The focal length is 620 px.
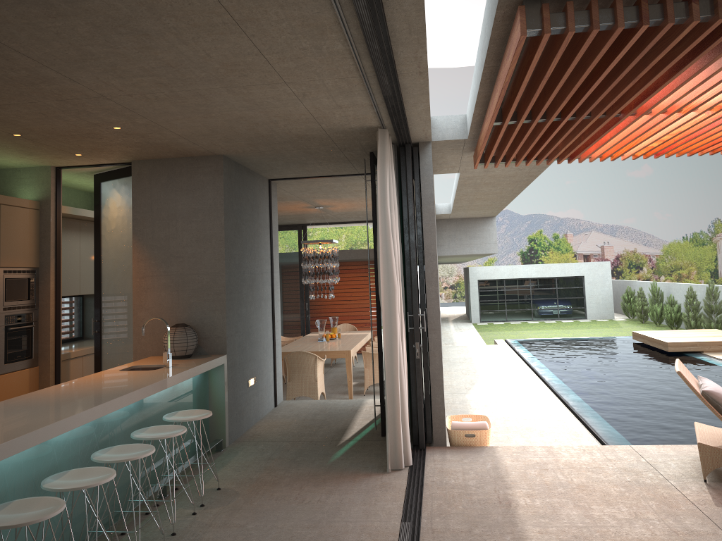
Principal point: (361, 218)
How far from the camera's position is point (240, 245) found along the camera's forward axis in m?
6.90

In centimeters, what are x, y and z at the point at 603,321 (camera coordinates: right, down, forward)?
(1129, 481, 2896)

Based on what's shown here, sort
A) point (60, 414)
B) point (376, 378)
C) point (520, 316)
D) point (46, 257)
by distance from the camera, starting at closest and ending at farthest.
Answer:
point (60, 414)
point (46, 257)
point (376, 378)
point (520, 316)

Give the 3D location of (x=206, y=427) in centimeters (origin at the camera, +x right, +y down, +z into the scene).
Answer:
(-151, 205, 610)

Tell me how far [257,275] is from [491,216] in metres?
9.32

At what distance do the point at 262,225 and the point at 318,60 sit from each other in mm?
4327

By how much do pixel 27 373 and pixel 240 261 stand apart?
2.41 meters

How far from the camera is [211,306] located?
6359 millimetres

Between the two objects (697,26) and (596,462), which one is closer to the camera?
(697,26)

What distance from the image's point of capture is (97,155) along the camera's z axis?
6262 mm

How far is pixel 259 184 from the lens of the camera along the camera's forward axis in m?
7.80

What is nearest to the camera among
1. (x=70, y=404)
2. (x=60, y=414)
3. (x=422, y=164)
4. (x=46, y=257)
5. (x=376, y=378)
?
(x=60, y=414)

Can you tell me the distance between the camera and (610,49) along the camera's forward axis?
3438 millimetres

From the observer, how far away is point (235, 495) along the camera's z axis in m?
4.79

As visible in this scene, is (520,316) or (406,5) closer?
(406,5)

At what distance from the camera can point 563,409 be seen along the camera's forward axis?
8593 mm

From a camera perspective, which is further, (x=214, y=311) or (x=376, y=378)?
(x=376, y=378)

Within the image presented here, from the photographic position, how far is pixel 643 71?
3.59m

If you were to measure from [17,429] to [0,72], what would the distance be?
6.81ft

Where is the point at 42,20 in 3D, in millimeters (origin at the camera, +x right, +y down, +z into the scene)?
(-1547, -964, 3029)

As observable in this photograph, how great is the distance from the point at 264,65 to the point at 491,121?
1.81 metres

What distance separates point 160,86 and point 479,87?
7.23 feet

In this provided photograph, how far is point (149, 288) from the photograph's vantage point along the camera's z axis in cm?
646
